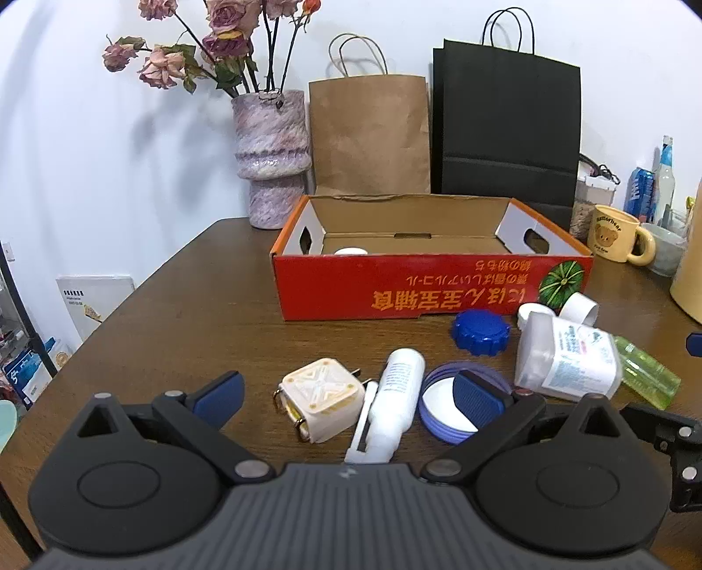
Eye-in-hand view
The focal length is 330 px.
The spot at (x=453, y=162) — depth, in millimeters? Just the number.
478
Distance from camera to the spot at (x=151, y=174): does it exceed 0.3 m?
yes
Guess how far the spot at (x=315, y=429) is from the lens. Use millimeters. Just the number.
187
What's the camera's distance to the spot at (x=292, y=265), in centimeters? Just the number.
29
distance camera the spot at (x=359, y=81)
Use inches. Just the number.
19
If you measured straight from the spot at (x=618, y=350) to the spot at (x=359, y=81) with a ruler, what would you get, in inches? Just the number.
21
